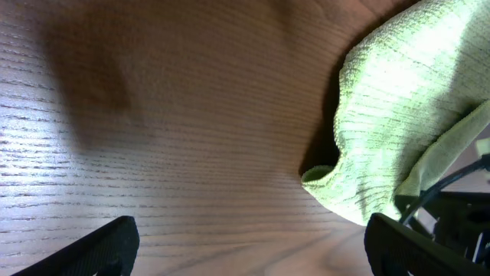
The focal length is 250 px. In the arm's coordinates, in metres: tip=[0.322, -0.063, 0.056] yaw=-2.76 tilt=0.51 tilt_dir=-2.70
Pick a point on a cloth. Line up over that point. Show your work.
Cloth: pixel (423, 39)
Spot straight below the gripper: (189, 152)
Gap right in the image ≈ 0.190 m
Gap up in the image ≈ 0.062 m
Image right, in the arm's axes = (cos(yaw), sin(yaw)) = (cos(-2.76), sin(-2.76)) = (-0.928, -0.372)
Image up, in the arm's axes = (-sin(yaw), cos(yaw)) = (0.372, -0.928)
Move = gap right × image right + gap up × image up = 0.190 × (-0.928, -0.372) + 0.062 × (0.372, -0.928) = (-0.153, -0.128) m
Target = tip + move = (0.322, -0.063) + (-0.153, -0.128) = (0.169, -0.191) m
Distance to move = √((-0.153)² + (-0.128)²) = 0.199 m
Lined up to begin with (within 0.02 m)? 0.199 ≥ 0.02, so no
